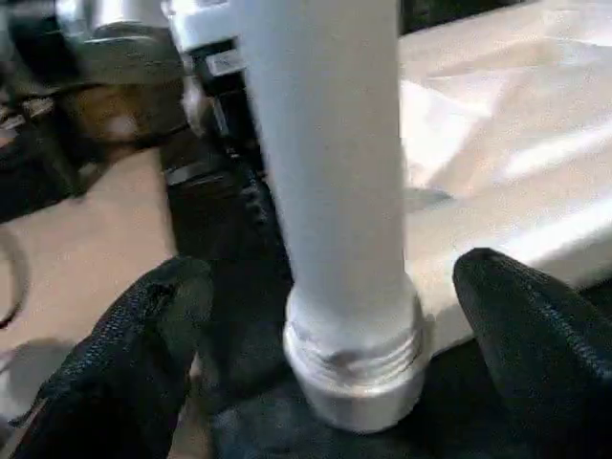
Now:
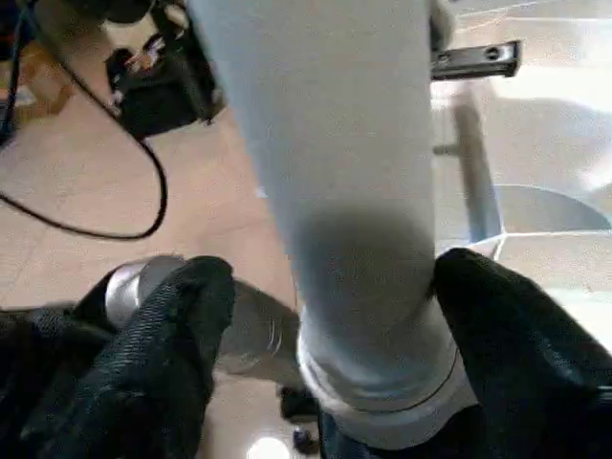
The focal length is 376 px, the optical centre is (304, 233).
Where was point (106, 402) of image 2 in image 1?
on the gripper
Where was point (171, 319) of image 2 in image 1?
on the gripper
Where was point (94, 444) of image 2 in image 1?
on the gripper
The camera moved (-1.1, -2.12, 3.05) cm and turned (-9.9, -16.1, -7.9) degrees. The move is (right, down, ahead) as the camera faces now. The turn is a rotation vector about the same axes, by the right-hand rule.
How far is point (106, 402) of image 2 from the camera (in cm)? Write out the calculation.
In image 1: it moves with the camera, so can't triangulate
Depth ≈ 6.0 cm
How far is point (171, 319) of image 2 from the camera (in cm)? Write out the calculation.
In image 1: it moves with the camera, so can't triangulate
Depth ≈ 7.5 cm
